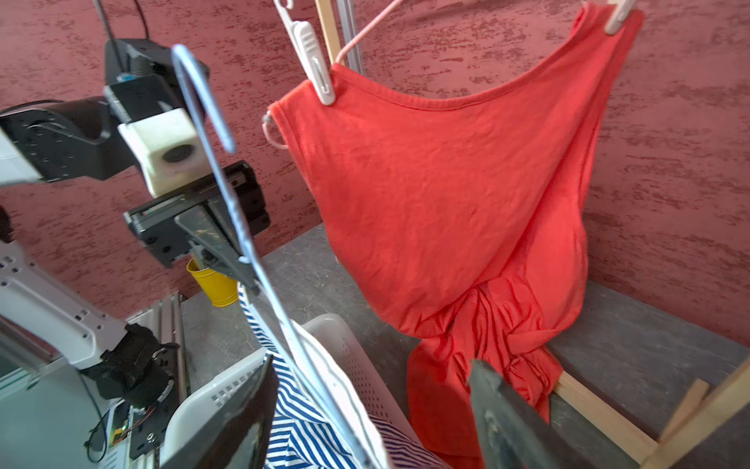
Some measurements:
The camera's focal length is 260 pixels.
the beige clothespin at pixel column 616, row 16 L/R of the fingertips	right
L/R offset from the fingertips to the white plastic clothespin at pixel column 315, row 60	4.6 cm left
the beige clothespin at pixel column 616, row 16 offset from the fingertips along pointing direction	26.0 cm
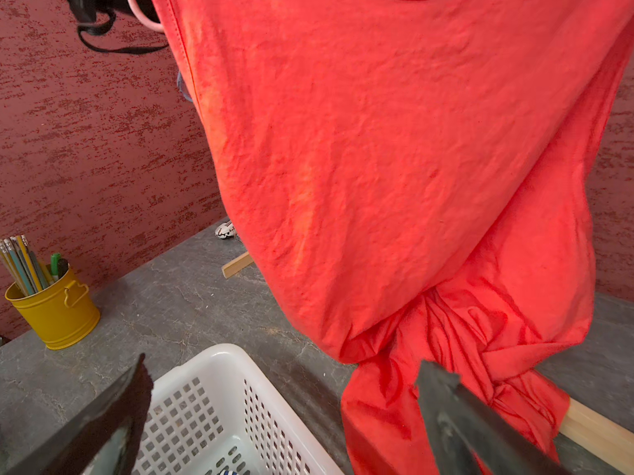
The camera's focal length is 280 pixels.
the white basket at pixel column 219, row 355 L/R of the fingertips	left
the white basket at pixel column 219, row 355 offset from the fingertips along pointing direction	15.0 cm
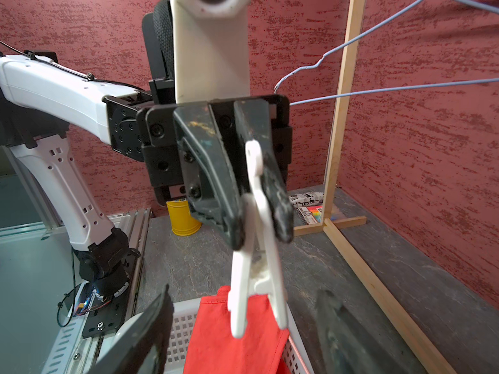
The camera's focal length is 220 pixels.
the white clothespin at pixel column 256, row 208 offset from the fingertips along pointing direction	0.7 cm
